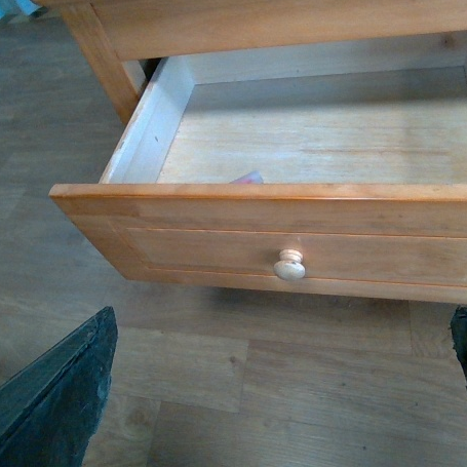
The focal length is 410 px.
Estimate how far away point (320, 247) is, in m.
0.32
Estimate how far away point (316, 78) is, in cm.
51.1
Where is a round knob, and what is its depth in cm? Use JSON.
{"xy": [289, 269], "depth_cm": 31.7}
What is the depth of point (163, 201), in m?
0.30
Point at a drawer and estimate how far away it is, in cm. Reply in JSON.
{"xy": [390, 149], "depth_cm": 42.3}
